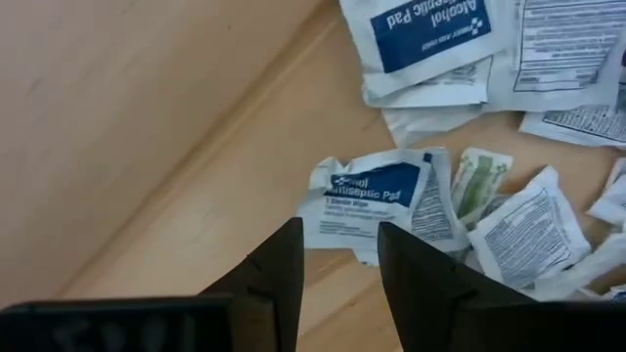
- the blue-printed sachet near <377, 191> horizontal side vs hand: right
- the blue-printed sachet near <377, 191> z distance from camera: 0.125 m
